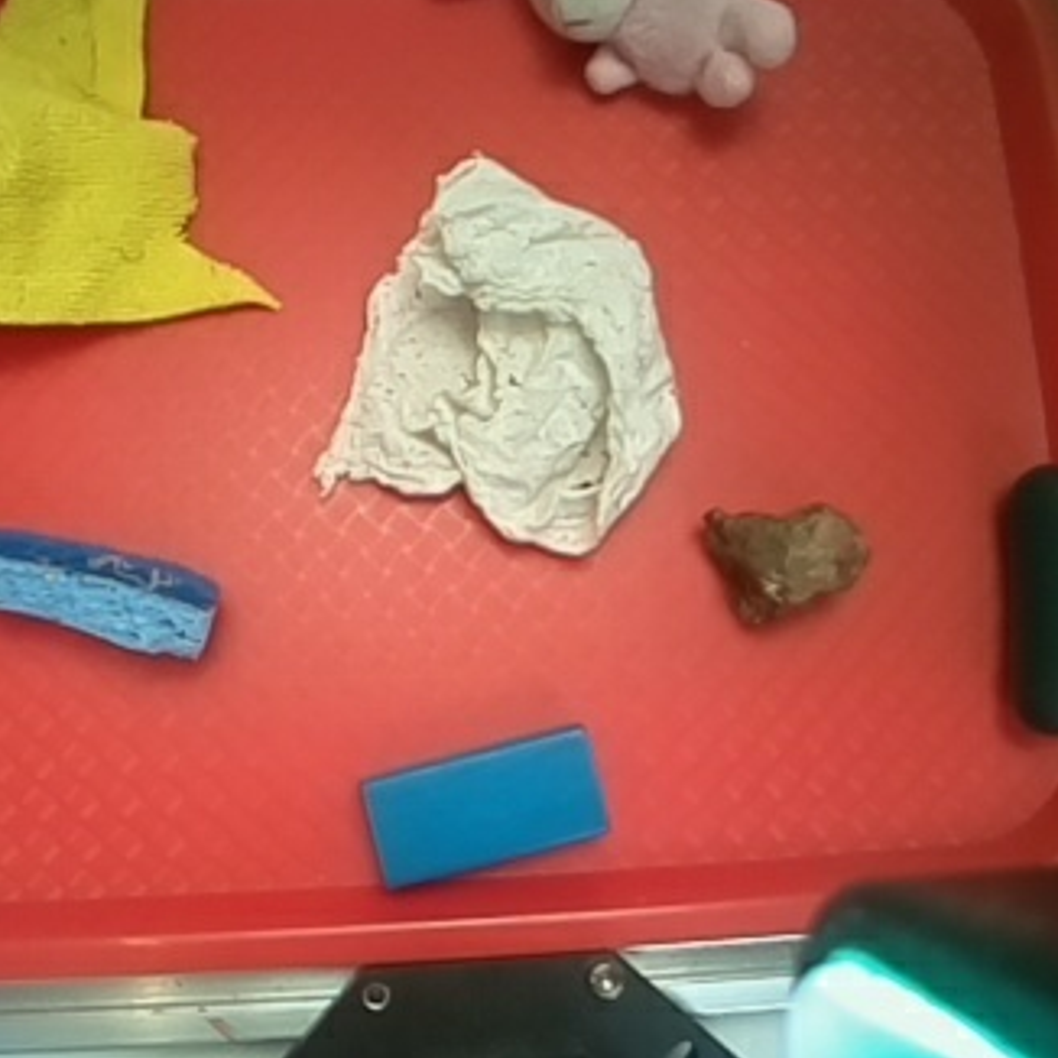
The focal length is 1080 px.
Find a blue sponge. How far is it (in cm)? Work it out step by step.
Position in the image: (86, 589)
Edges: (77, 630), (96, 547)
Span in pixels = √((96 − 77)² + (630 − 547)²) = 85 px
Physical span ≈ 2.1 cm
Distance = focal length × physical span / span in pixels = 1080 × 2.1 / 85 = 26.7 cm
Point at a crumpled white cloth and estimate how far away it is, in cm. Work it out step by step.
Position in the image: (514, 358)
Edges: (367, 312), (680, 412)
Span in pixels = √((680 − 367)² + (412 − 312)²) = 329 px
Physical span ≈ 8.8 cm
Distance = focal length × physical span / span in pixels = 1080 × 8.8 / 329 = 28.9 cm
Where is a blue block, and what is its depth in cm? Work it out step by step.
Position in the image: (488, 806)
Edges: (375, 838), (598, 780)
Span in pixels = √((598 − 375)² + (838 − 780)²) = 230 px
Physical span ≈ 5.8 cm
Distance = focal length × physical span / span in pixels = 1080 × 5.8 / 230 = 27.2 cm
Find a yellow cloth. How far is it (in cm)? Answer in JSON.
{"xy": [47, 183], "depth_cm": 27.2}
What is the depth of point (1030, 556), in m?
0.28
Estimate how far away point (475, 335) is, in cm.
28.5
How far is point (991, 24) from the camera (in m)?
0.30
